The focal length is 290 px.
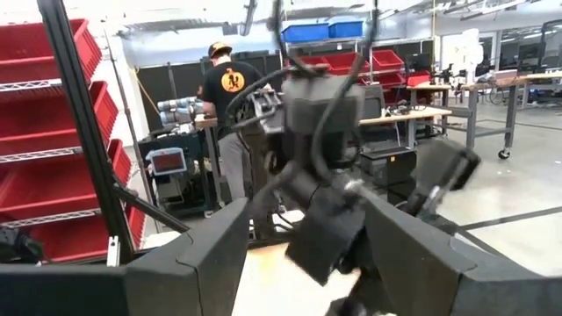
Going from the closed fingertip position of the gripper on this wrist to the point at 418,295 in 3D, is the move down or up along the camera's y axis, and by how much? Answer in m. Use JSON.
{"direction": "down", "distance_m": 0.017}

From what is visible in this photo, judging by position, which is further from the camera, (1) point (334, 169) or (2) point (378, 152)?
(2) point (378, 152)

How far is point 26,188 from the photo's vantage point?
1506mm

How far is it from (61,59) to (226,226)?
701 mm

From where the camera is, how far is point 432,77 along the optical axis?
4.05 metres

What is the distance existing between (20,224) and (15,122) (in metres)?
0.53

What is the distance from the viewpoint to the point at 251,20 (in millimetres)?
4795

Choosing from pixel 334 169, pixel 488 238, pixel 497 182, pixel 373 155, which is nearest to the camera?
pixel 334 169

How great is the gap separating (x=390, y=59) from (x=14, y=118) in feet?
15.21

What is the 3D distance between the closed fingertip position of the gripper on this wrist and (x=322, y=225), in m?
0.14

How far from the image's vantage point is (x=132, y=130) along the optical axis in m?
1.89

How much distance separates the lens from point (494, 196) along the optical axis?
8.817 feet

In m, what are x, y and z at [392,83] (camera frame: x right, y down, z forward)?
(1.653, -1.126, 4.236)

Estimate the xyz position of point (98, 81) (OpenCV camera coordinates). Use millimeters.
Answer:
(-1098, -465, 1681)

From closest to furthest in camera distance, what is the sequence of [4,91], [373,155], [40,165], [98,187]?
[98,187]
[4,91]
[40,165]
[373,155]

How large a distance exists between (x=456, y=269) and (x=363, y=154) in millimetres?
2805

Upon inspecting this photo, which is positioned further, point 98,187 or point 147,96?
point 147,96

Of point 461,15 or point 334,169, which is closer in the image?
point 334,169

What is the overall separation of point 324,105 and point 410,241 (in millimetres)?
167

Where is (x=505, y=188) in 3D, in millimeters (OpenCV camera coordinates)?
(2237, 294, 2822)

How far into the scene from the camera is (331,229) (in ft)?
0.78

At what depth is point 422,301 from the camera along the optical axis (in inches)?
2.82

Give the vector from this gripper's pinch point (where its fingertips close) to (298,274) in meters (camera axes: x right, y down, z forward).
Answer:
(0.025, 0.246, 0.540)

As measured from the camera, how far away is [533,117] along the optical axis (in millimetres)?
5156

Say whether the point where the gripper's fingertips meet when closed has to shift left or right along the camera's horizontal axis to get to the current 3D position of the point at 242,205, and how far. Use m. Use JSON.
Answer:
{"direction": "left", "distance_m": 0.024}

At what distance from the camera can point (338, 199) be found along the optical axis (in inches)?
9.46

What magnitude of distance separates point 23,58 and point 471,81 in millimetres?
4003
